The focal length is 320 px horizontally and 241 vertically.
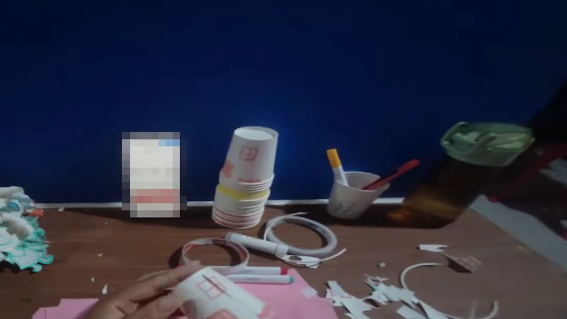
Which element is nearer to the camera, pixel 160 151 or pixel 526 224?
pixel 160 151

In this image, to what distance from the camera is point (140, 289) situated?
0.224 m

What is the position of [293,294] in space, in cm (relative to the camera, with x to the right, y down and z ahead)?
(1.7, 19.9, 36.0)

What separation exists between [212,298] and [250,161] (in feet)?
0.732

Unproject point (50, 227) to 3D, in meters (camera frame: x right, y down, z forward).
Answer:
(-0.319, 0.116, 0.376)

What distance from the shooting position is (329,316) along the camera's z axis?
34.0 cm

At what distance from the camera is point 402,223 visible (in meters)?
0.551

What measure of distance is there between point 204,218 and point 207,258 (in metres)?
0.104

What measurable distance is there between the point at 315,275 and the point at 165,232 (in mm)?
208

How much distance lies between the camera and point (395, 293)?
1.306ft

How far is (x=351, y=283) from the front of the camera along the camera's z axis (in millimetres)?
398

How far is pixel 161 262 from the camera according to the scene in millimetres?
360

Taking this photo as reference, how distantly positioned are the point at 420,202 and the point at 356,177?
0.100m

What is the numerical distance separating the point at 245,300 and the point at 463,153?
1.209 ft

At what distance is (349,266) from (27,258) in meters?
0.407

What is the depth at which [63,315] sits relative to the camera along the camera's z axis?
0.248 m

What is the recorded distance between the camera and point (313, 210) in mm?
552

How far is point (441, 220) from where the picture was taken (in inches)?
22.43

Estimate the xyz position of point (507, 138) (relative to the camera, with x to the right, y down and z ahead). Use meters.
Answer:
(0.234, -0.020, 0.484)
